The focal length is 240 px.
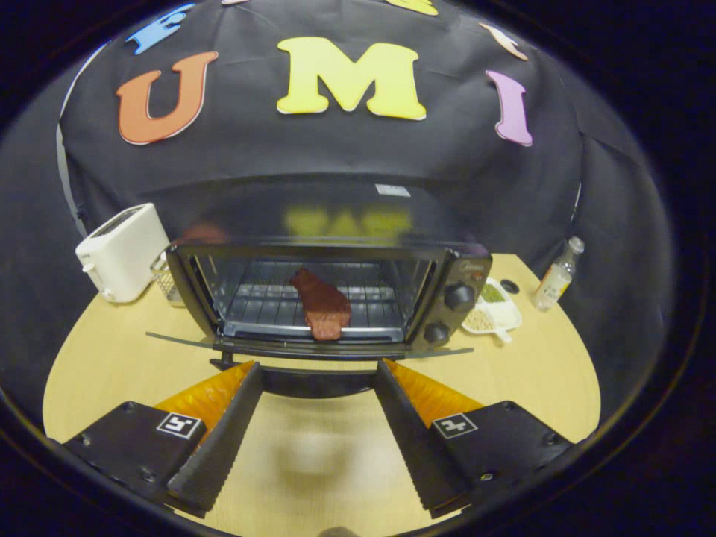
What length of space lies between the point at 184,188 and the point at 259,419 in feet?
1.932

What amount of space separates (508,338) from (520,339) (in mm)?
35

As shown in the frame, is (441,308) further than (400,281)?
No

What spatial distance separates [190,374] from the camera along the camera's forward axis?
9.56 inches

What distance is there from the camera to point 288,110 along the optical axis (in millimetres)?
409

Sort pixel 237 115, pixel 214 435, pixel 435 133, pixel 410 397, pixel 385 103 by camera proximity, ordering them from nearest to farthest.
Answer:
pixel 214 435 → pixel 410 397 → pixel 237 115 → pixel 385 103 → pixel 435 133

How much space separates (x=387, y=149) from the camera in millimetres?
504

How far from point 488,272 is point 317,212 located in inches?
7.88

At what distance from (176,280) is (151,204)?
0.377 meters

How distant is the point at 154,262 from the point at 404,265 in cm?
41.1

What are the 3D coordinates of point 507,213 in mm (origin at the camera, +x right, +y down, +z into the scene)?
(497, -202, 651)

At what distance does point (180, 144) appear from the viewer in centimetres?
37.7

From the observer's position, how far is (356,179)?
534mm

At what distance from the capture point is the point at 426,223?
10.28 inches

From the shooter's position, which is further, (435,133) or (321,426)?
(435,133)

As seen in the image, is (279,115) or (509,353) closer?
(509,353)

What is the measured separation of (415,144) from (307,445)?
26.83 inches

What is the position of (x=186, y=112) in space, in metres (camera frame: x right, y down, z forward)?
(-0.384, -0.439, 0.332)

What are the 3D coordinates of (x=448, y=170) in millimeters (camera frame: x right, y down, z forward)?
(248, -292, 551)

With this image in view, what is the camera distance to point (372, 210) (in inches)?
10.79

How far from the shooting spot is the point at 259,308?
0.315 metres

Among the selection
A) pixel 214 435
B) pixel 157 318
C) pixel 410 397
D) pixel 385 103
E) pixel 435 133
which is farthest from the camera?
pixel 435 133

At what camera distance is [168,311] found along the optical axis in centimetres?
34.0
